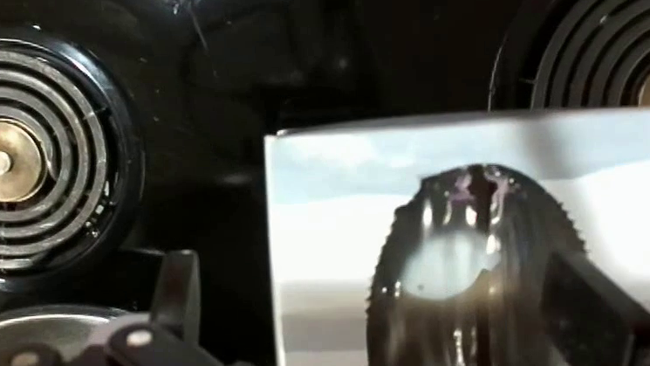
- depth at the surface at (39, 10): 41.4cm
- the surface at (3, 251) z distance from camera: 42.5cm
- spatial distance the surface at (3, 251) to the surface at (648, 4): 45.5cm
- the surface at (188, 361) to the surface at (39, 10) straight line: 38.0cm
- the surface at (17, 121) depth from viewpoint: 41.6cm
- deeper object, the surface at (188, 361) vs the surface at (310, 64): The surface at (310, 64)
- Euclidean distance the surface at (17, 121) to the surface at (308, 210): 31.4cm
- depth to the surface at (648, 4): 43.5cm
